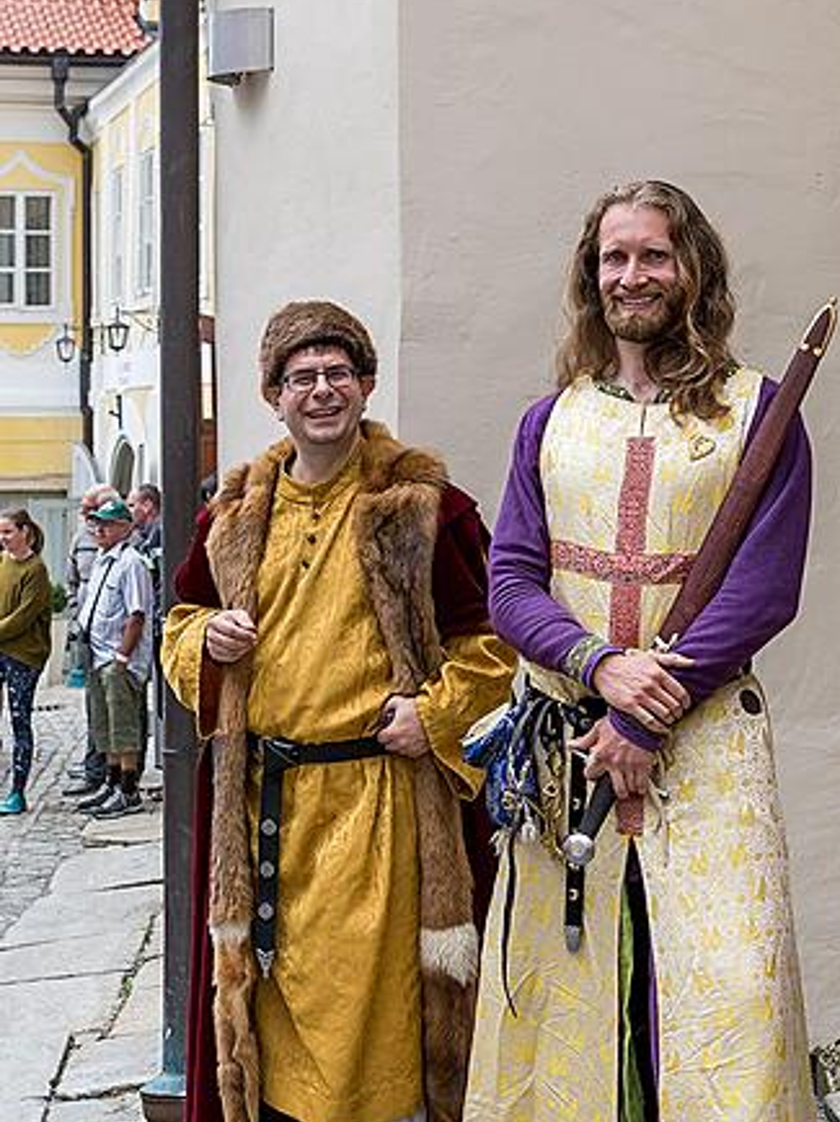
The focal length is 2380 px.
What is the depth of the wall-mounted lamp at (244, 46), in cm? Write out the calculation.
Opposite edges: (238, 6), (238, 83)
Real size ≈ 18.4 cm
Apparent size = 83 - 6 = 77 px
Distance = focal length × real size / apparent size = 2380 × 18.4 / 77 = 568.7 cm
